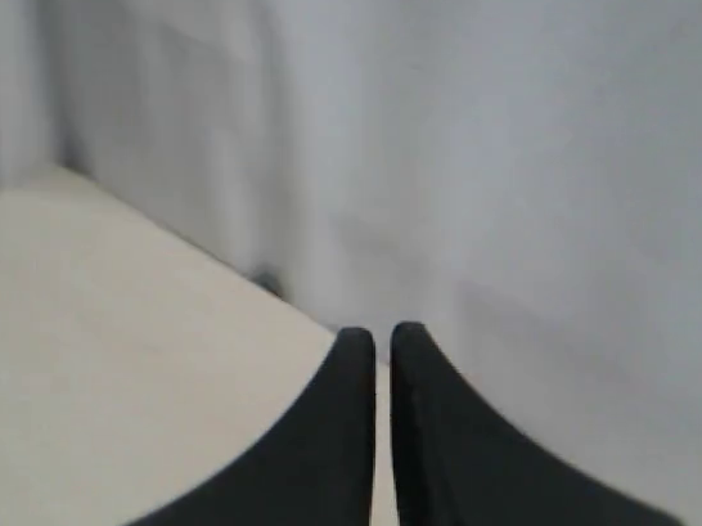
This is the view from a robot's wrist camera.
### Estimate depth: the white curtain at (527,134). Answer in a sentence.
The range from the camera to the white curtain at (527,134) is 38 centimetres.

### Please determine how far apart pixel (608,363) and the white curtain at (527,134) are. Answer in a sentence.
The actual distance between pixel (608,363) and the white curtain at (527,134) is close to 17 centimetres.

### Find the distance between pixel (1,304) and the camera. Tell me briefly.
Judging by eye, pixel (1,304) is 53 centimetres from the camera.

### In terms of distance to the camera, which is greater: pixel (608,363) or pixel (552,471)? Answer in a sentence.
Of pixel (608,363) and pixel (552,471), the one farther from the camera is pixel (608,363).

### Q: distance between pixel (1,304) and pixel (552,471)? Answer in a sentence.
The actual distance between pixel (1,304) and pixel (552,471) is close to 56 centimetres.

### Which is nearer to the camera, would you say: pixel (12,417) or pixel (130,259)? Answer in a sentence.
Of pixel (12,417) and pixel (130,259), nearest the camera position is pixel (12,417).

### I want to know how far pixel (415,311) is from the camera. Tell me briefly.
Pixel (415,311) sits 51 centimetres from the camera.

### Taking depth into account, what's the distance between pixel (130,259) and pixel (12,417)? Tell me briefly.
The distance of pixel (130,259) from pixel (12,417) is about 18 centimetres.

